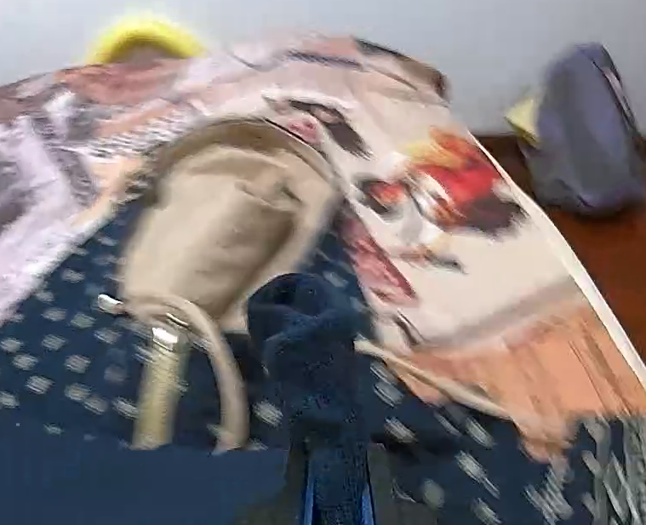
The surface at (217,156) is further than the surface at (92,327) by how much? No need to be exact. Answer in a sentence.
The surface at (217,156) is farther from the camera than the surface at (92,327) by 142 mm.

What's the range from the camera to the surface at (435,148)? No need to be exact. Answer in a sentence.
In camera coordinates, the surface at (435,148) has a depth of 528 mm.

quick check: the surface at (613,322) or the surface at (463,35) closer to cam? Answer in a sentence.
Between the surface at (613,322) and the surface at (463,35), the one more in the foreground is the surface at (613,322).

how far apart the surface at (611,228) and the surface at (217,156)
No need to be exact. Reply in plain English.
Straight-line distance, the surface at (611,228) to the surface at (217,156): 1143 mm.

What is the distance between the camera and the surface at (611,228)? No need to be exact. Answer in a sentence.
The distance from the camera to the surface at (611,228) is 1222 mm.

distance the surface at (463,35) and the surface at (92,327)
No need to be exact. Answer in a sentence.
distance from the surface at (463,35) to the surface at (92,327) is roughly 1327 mm

What depth does the camera see the surface at (545,343) at? No need to be exact. Answer in a sentence.
The surface at (545,343) sits 314 mm from the camera.

